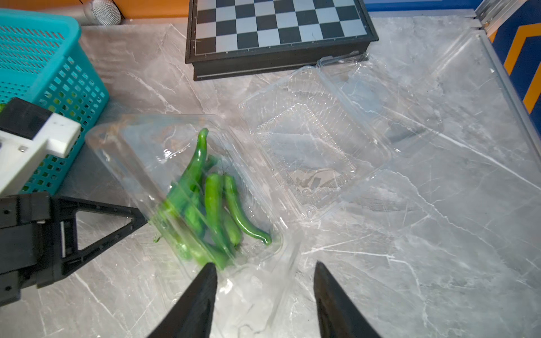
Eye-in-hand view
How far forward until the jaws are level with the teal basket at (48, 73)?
185 mm.

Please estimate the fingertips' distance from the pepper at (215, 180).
155 mm.

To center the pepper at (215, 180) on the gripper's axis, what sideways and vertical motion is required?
Left: 63 mm and down: 31 mm.

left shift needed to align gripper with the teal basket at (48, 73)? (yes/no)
Yes.

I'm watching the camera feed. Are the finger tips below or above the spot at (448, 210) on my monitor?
Below.

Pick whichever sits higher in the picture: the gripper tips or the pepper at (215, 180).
The pepper at (215, 180).

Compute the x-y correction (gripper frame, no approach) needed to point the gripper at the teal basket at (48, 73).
Left: 264 mm and up: 78 mm.

